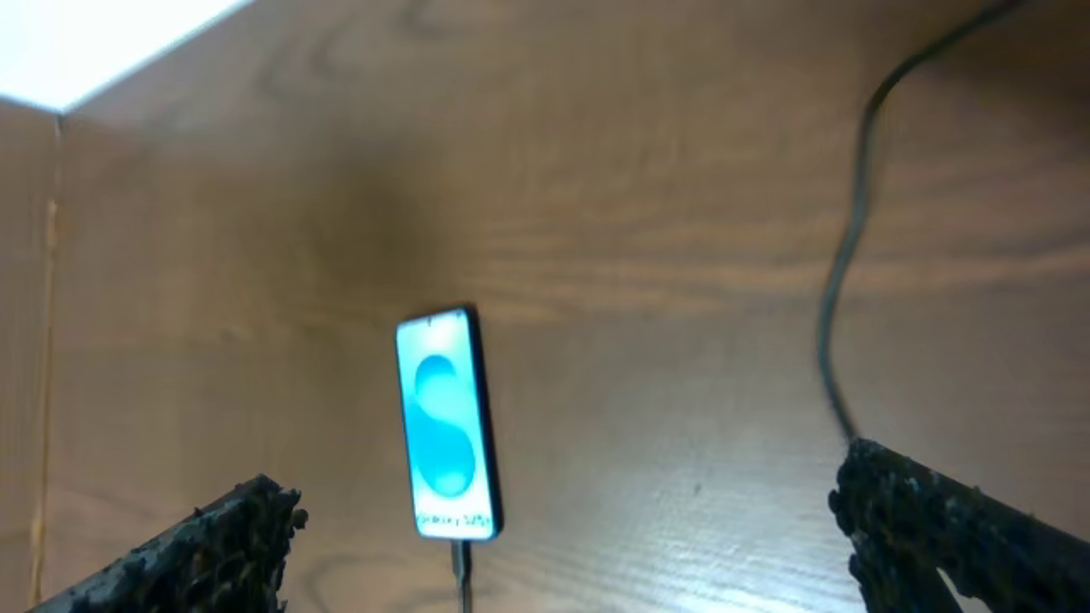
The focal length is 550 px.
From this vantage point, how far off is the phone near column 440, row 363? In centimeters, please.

39.9 centimeters

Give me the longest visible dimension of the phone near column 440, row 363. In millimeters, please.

159 millimeters

